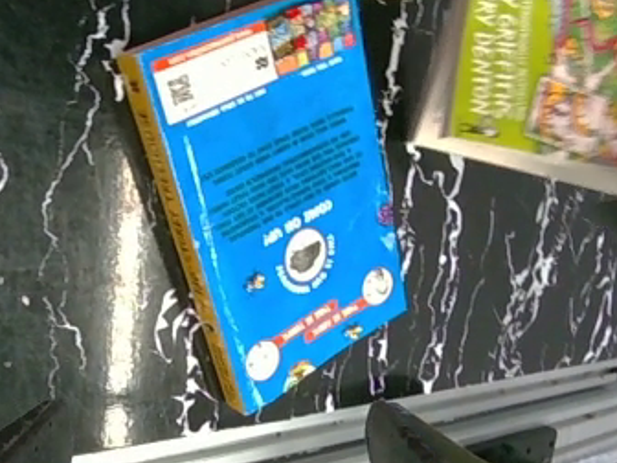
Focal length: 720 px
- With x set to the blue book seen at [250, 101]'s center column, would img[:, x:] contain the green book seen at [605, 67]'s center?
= yes
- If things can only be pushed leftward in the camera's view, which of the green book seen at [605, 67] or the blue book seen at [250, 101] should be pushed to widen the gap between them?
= the blue book
